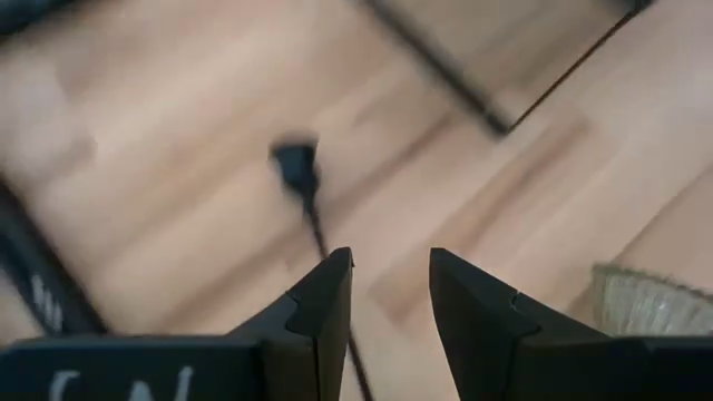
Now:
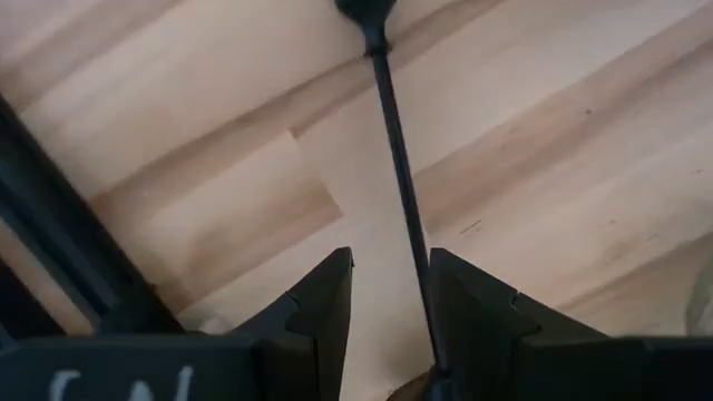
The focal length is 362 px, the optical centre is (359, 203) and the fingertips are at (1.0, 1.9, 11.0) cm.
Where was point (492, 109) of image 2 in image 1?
[410, 230]
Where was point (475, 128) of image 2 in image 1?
[403, 243]
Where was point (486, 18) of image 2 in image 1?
[388, 188]
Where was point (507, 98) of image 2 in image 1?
[420, 222]
